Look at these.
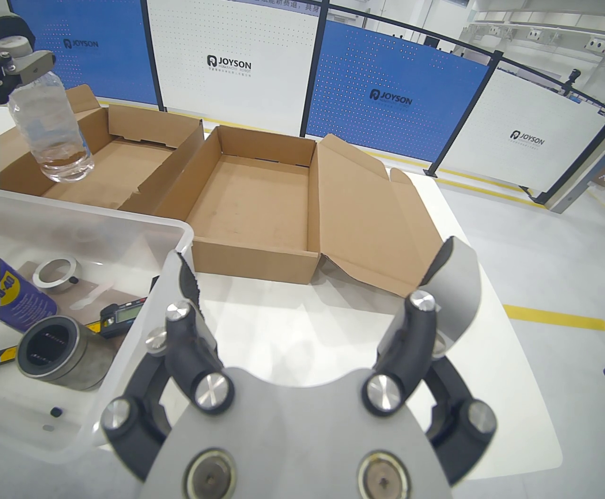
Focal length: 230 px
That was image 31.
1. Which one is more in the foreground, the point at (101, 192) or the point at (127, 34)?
Between the point at (101, 192) and the point at (127, 34), the one more in the foreground is the point at (101, 192).
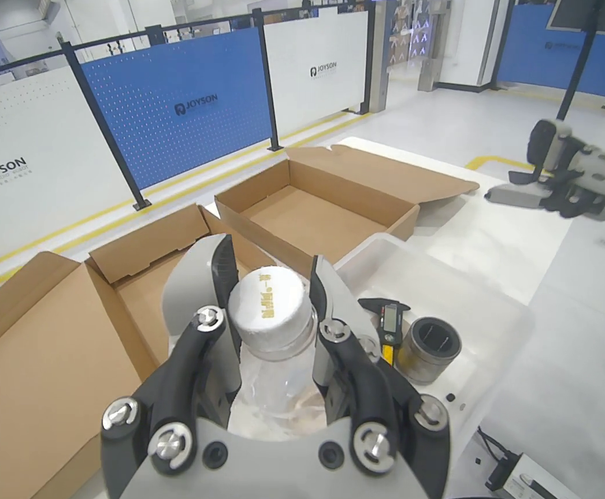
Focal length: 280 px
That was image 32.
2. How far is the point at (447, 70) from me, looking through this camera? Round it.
The scene depth at the point at (447, 70) is 391 cm.
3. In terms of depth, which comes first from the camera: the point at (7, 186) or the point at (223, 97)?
Of the point at (7, 186) and the point at (223, 97), the lower depth value goes to the point at (7, 186).
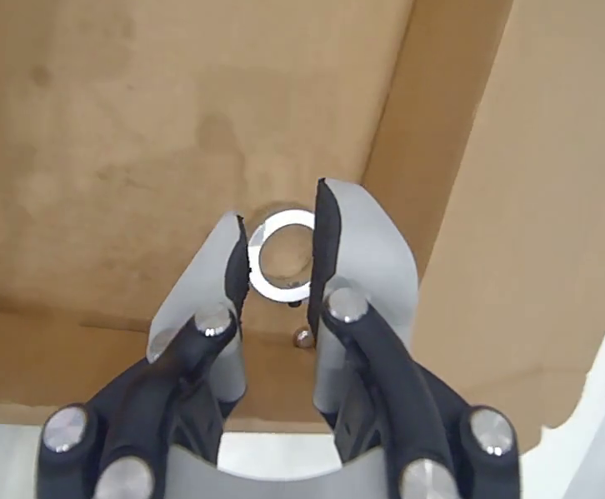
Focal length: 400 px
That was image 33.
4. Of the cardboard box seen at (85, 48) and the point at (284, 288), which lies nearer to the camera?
When the cardboard box seen at (85, 48) and the point at (284, 288) are compared by distance to the camera, the closer is the cardboard box seen at (85, 48).
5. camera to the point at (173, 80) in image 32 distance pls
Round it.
Along the camera's viewing axis, the point at (173, 80) in image 32 is 203 cm out.
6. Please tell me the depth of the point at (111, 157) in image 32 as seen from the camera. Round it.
The point at (111, 157) in image 32 has a depth from the camera of 196 cm.
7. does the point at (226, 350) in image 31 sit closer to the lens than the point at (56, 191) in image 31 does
Yes.
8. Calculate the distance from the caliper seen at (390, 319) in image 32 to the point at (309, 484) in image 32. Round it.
The real-world distance between the caliper seen at (390, 319) in image 32 and the point at (309, 484) in image 32 is approximately 35 cm.
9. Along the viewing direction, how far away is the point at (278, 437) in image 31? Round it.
The point at (278, 437) in image 31 sits 5 cm from the camera.
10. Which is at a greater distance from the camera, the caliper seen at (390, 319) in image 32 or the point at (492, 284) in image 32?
Between the point at (492, 284) in image 32 and the caliper seen at (390, 319) in image 32, the one that lies farther from the camera is the point at (492, 284) in image 32.
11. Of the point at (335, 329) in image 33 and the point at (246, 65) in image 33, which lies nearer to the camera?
Of the point at (335, 329) in image 33 and the point at (246, 65) in image 33, the one in front from the camera's view is the point at (335, 329) in image 33.
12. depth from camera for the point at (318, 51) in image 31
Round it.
The point at (318, 51) in image 31 sits 183 cm from the camera.
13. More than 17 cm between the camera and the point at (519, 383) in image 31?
Yes.
